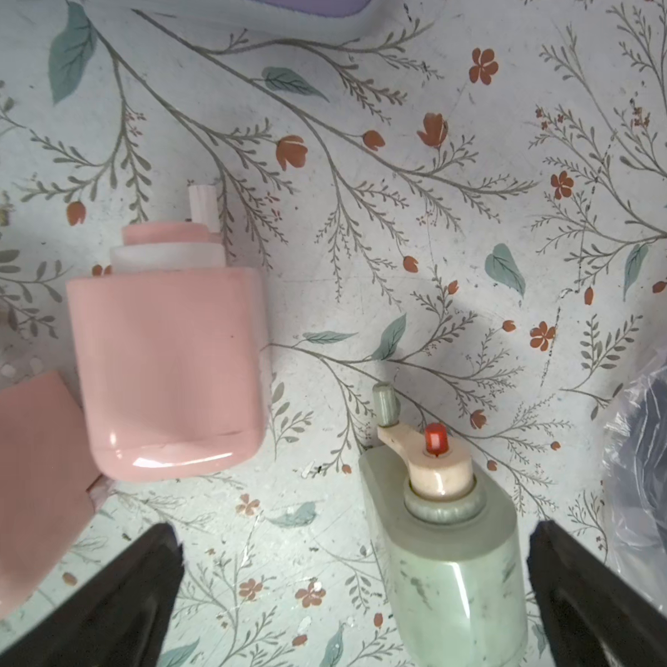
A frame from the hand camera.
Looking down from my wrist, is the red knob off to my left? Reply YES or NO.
NO
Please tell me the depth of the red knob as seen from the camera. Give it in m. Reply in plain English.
0.151 meters, roughly.
